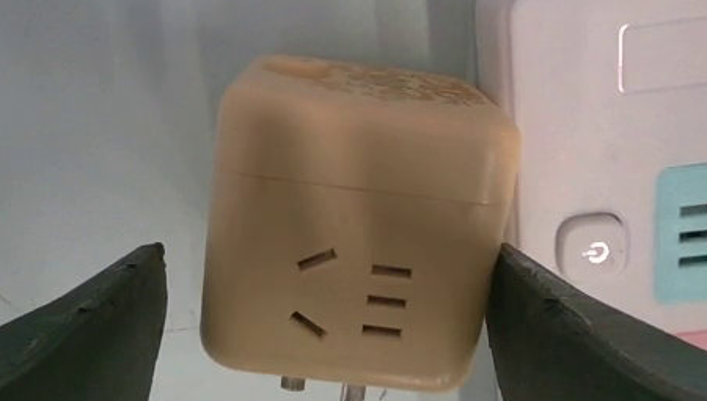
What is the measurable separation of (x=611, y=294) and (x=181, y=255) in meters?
0.113

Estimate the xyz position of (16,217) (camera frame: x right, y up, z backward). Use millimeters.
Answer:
(-94, -5, -185)

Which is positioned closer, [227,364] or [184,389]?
[227,364]

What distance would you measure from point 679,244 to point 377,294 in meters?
0.076

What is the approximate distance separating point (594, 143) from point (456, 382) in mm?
59

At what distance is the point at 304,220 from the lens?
0.125 m

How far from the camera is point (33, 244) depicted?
0.615 ft

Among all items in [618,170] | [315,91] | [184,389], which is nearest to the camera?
[315,91]

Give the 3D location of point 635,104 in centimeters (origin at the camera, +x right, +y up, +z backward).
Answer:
(6.0, 2.1, -14.6)

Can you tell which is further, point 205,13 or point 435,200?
point 205,13

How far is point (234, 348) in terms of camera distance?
13.4 cm

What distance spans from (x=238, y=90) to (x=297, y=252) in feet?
0.105

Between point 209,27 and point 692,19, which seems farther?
point 209,27

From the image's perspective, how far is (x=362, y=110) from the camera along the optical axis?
122 mm

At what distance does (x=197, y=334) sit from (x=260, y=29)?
90 millimetres

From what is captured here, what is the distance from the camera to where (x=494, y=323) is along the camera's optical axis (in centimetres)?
13.8

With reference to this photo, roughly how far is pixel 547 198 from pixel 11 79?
0.138m

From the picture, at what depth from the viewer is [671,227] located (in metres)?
0.156

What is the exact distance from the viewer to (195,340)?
0.652 feet

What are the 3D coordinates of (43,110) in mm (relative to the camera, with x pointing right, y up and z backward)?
(-82, 24, -175)

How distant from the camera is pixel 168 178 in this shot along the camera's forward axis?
0.596 feet

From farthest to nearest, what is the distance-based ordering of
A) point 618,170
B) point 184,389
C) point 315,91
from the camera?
point 184,389 → point 618,170 → point 315,91

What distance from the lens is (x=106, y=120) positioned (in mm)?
176
